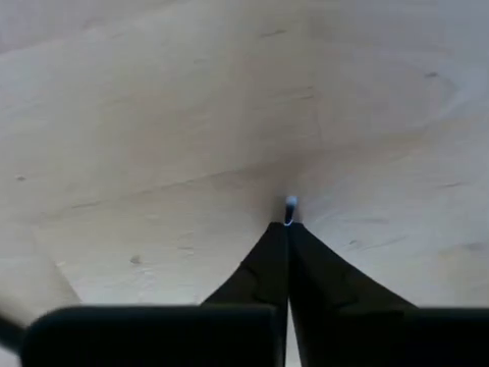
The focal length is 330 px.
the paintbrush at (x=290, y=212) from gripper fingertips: 1.1 centimetres
